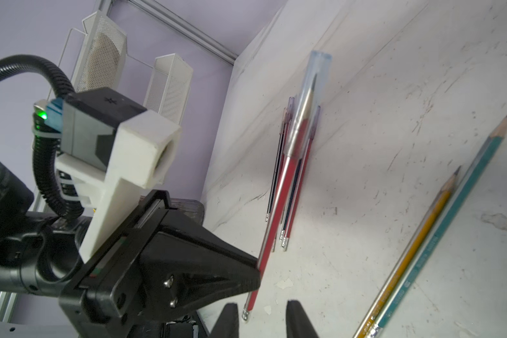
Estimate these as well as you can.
<question>Could you work out how far sideways the hand has to go to line up with the yellow pencil at pixel [447, 189]?
A: left by 139 mm
B: right by 139 mm</question>
<answer>B</answer>
<question>Please tell me how far I should go up or down in the gripper frame to center on the yellow pencil at pixel [447, 189]. I need it in mm.</question>
<answer>up by 16 mm</answer>
<question>Sideways move to line up with the green pencil at pixel [492, 143], please.
A: left by 156 mm
B: right by 156 mm</question>
<answer>B</answer>
<question>Gripper frame: the green pencil at pixel [492, 143]'s up/down offset from the tool axis?
A: down by 48 mm
B: up by 48 mm</question>
<answer>B</answer>
<question>tcp to the yellow pencil at pixel [447, 189] along the approach axis, how far
A: 276 mm
B: 83 mm
C: 504 mm
D: 152 mm</question>
<answer>B</answer>
<question>Measured only along the gripper's pointing direction, how far away from the fingertips is the green pencil at pixel [492, 143]?
A: 136 mm
B: 82 mm
C: 225 mm
D: 50 mm</question>
<answer>B</answer>
